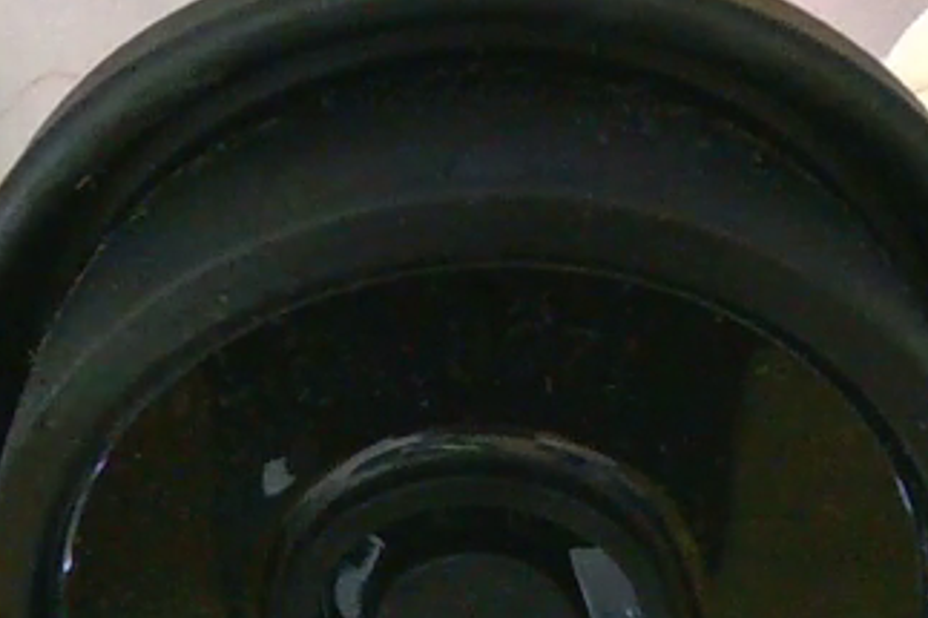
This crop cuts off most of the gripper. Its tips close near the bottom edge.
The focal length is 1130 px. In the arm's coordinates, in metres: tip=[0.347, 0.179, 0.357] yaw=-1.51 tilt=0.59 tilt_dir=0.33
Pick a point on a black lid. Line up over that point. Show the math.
Black lid: at (489, 467)
Spot straight below the gripper: (499, 608)
Gap right in the image: about 0.004 m
Gap up in the image: about 0.015 m
Image right, in the arm's axes = (cos(yaw), sin(yaw)) = (cos(-1.51), sin(-1.51)) = (0.061, -0.998)
Image up, in the arm's axes = (-sin(yaw), cos(yaw)) = (0.998, 0.061)
Move = gap right * image right + gap up * image up = 0.004 * (0.061, -0.998) + 0.015 * (0.998, 0.061) = (0.015, -0.003) m
Goal = tip + move = (0.347, 0.179) + (0.015, -0.003) = (0.362, 0.176) m
Distance to move = sqrt(0.015^2 + (-0.003)^2) = 0.015 m
Already lined up (within 0.02 m)? 0.015 < 0.02, so yes
